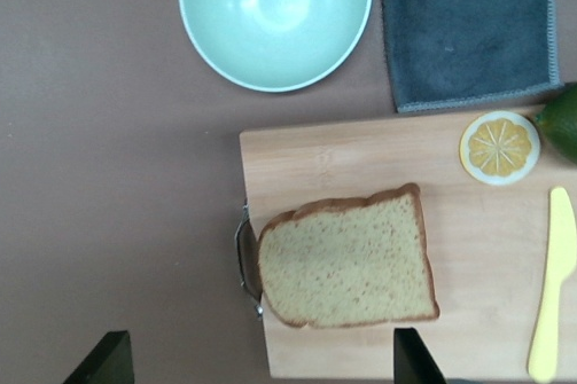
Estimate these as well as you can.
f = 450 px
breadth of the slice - 14 centimetres.
